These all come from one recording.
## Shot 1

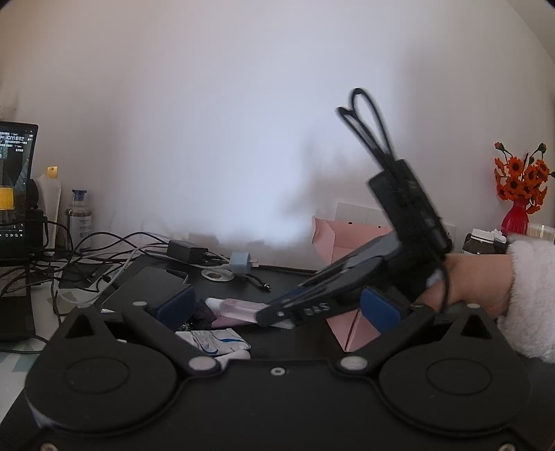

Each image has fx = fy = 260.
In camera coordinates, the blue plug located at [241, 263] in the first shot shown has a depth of forty-four centimetres.
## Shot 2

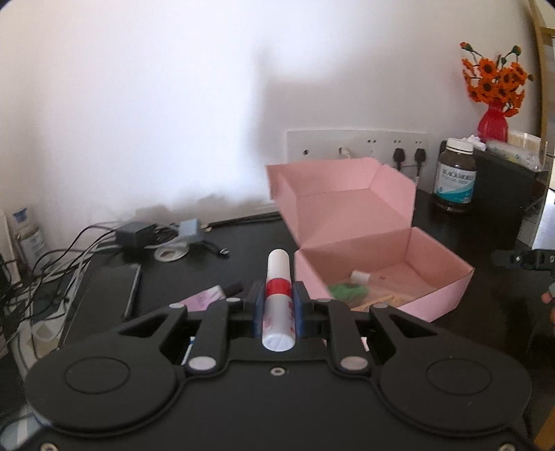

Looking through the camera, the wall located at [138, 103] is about thirty-eight centimetres away.
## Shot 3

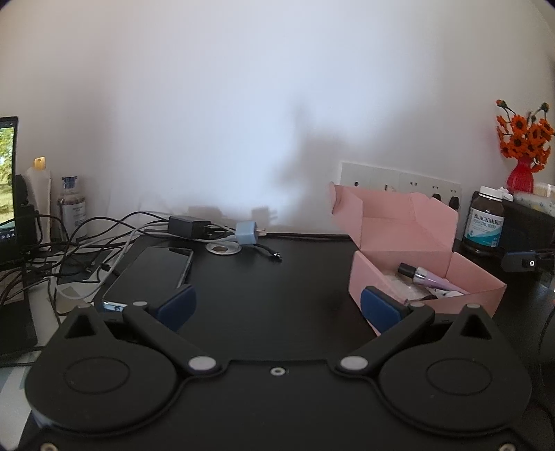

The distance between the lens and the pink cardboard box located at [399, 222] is forty-one centimetres.
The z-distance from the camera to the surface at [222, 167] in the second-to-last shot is forty-eight centimetres.
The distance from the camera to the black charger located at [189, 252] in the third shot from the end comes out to forty-four centimetres.
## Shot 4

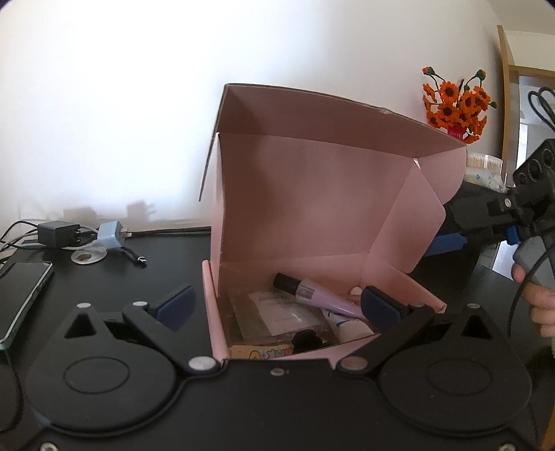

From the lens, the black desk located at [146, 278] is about twenty-eight centimetres away.
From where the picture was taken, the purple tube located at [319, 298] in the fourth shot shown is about twenty-one centimetres away.
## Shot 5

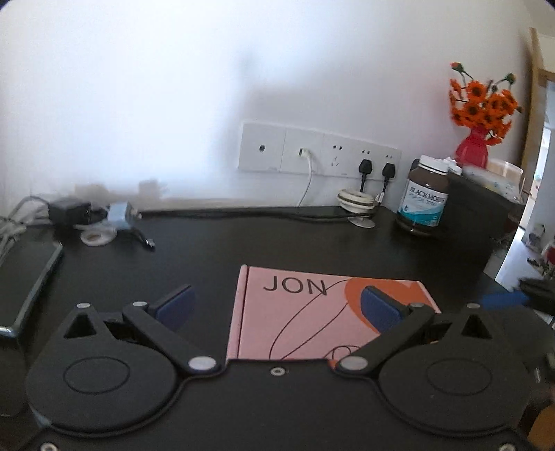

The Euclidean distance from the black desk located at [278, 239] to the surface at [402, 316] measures thirty-one centimetres.
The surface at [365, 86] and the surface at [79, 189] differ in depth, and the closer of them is the surface at [79, 189].
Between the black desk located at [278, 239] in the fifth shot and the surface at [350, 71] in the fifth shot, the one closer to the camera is the black desk located at [278, 239] in the fifth shot.
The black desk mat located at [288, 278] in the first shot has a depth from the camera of fifty centimetres.
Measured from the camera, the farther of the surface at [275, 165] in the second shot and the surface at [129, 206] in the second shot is the surface at [129, 206] in the second shot.
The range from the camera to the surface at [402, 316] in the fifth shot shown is nine centimetres.
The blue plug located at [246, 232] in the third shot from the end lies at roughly forty-two centimetres from the camera.
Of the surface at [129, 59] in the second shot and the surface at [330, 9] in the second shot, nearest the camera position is the surface at [129, 59] in the second shot.
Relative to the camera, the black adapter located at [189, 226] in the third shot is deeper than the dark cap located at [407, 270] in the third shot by eleven centimetres.
